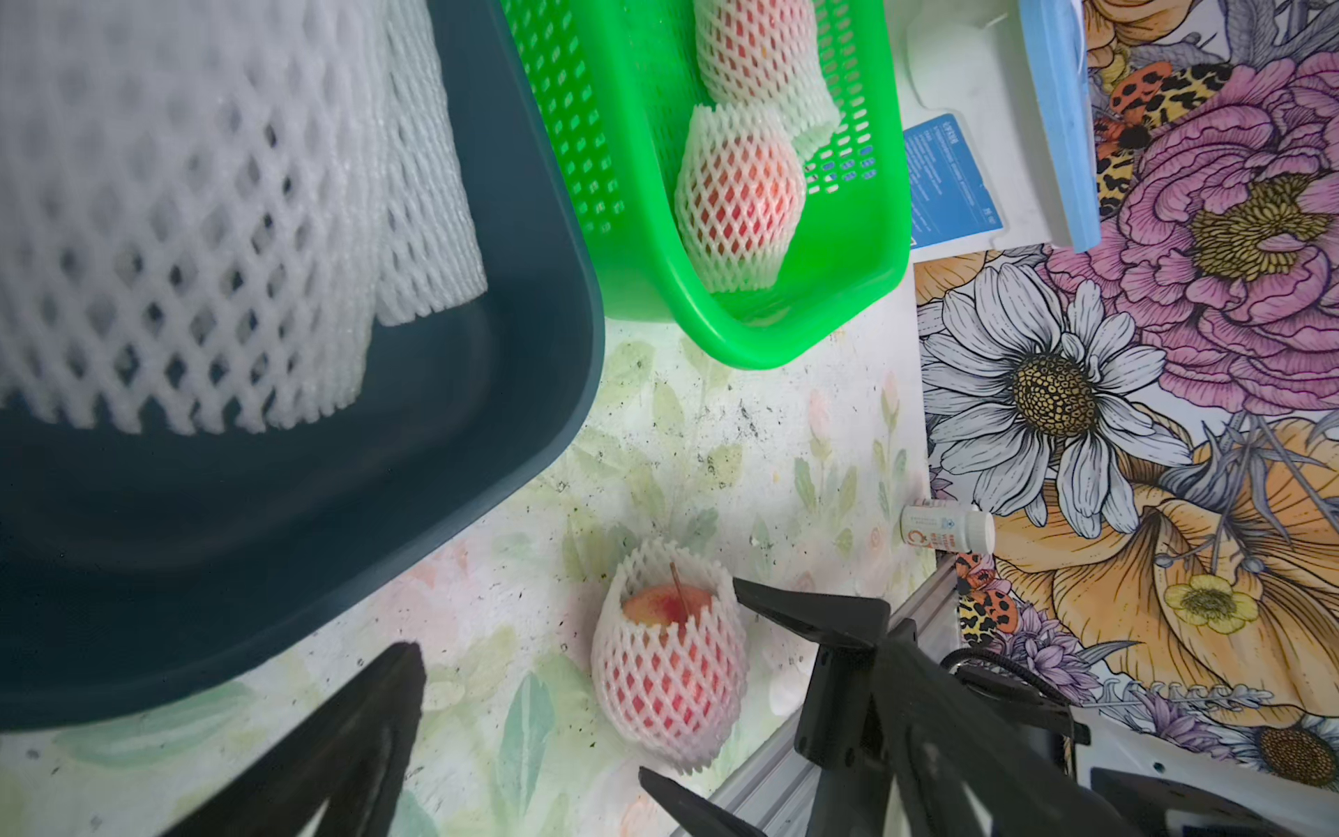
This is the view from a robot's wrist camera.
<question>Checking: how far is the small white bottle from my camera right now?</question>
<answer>It's 50.6 cm away.</answer>
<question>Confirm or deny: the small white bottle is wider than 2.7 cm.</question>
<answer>yes</answer>
